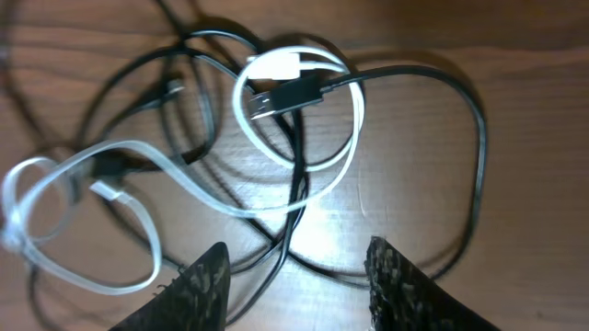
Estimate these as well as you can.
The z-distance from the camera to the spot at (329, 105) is 172 mm.
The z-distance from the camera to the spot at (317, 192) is 194 mm.
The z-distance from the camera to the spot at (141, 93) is 184 mm.
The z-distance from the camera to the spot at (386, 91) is 165 mm.
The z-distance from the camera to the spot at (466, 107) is 162 mm.
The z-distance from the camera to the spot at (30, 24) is 178 mm.
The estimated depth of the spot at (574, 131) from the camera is 159 mm.
